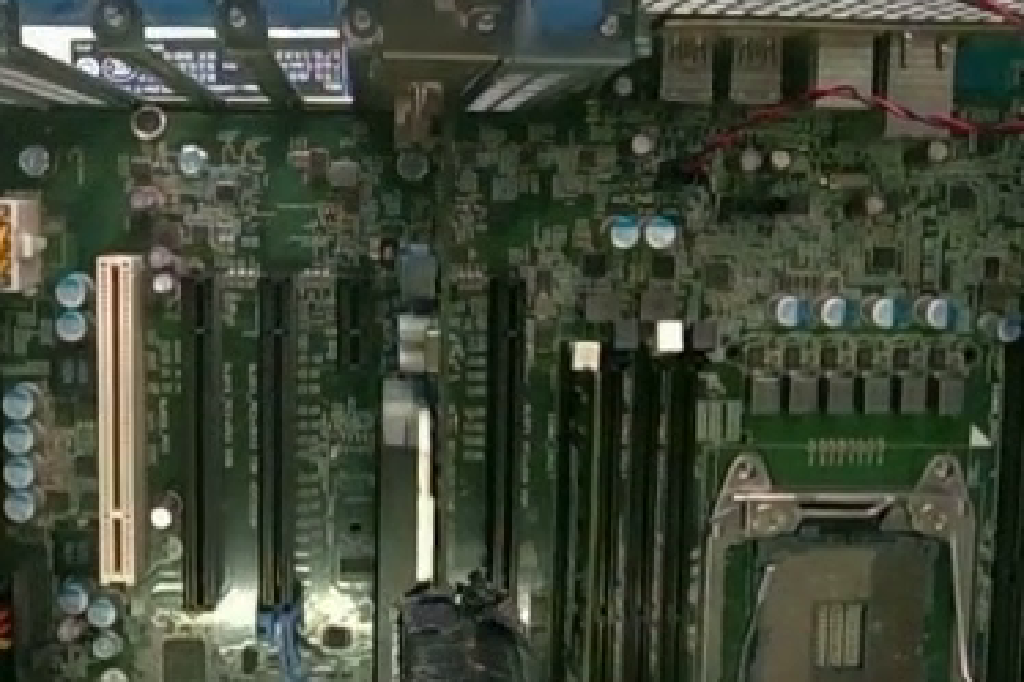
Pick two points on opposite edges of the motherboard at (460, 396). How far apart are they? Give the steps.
Physical span ≈ 27.4 cm
Opposite edges: (4, 384), (1003, 411)
Span in pixels = √((1003 − 4)² + (411 − 384)²) = 999 px
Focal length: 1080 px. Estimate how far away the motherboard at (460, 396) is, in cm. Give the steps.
Depth = focal length × physical span ÷ span in pixels = 1080 × 27.4 ÷ 999 = 29.6 cm
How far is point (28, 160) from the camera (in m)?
0.28
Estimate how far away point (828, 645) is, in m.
0.30
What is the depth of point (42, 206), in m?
0.28
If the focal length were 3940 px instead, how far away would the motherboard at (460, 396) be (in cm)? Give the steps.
Depth = focal length × physical span ÷ span in pixels = 3940 × 27.4 ÷ 999 = 108.1 cm
